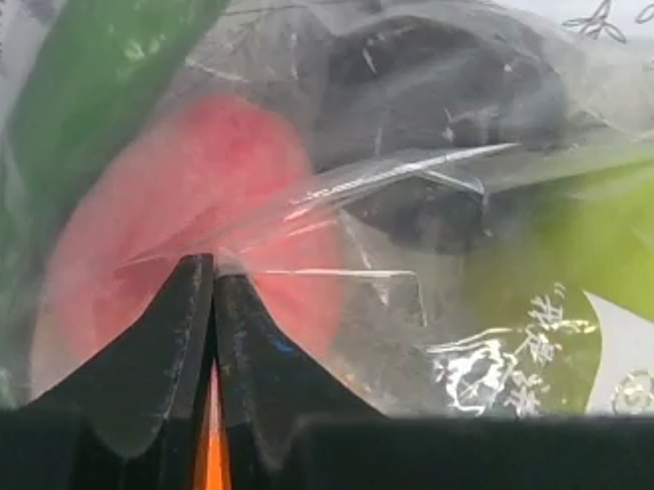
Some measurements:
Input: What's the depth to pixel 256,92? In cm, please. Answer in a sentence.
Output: From the lens, pixel 256,92 is about 19.0 centimetres away.
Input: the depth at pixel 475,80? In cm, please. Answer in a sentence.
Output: Pixel 475,80 lies at roughly 19.4 centimetres from the camera.
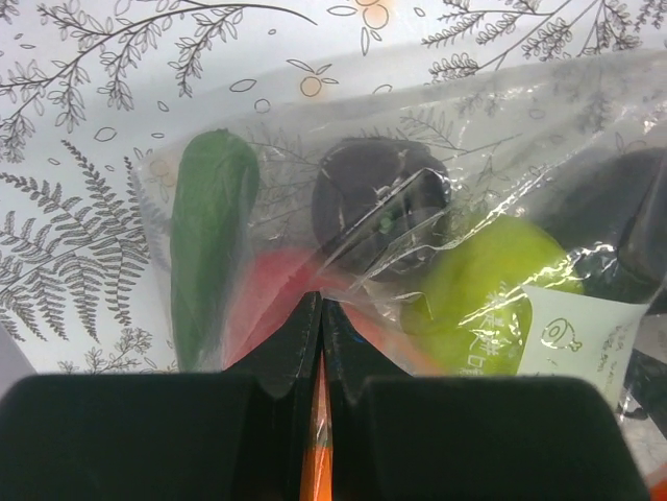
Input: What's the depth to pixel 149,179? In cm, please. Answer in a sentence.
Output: From the lens, pixel 149,179 is about 19.1 centimetres away.
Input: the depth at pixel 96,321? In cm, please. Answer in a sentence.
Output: Pixel 96,321 lies at roughly 22.6 centimetres from the camera.
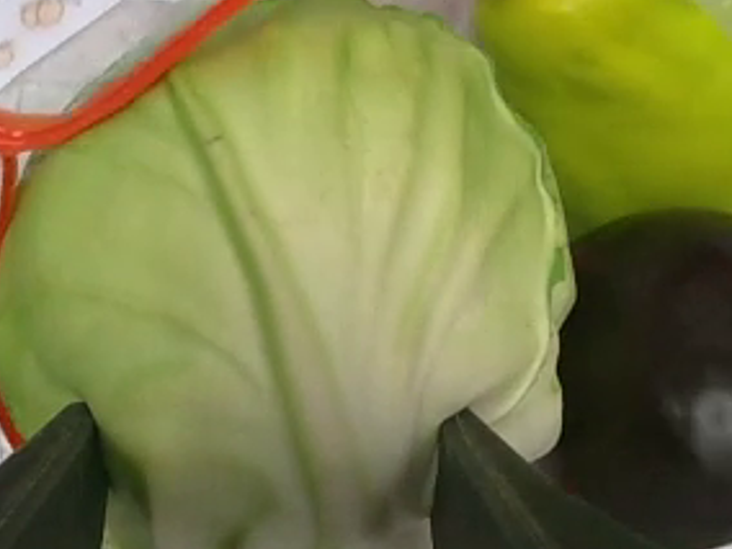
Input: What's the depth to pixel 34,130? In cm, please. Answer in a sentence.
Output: From the lens, pixel 34,130 is about 14.1 centimetres away.
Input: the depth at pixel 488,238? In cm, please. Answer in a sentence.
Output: Pixel 488,238 lies at roughly 14.2 centimetres from the camera.
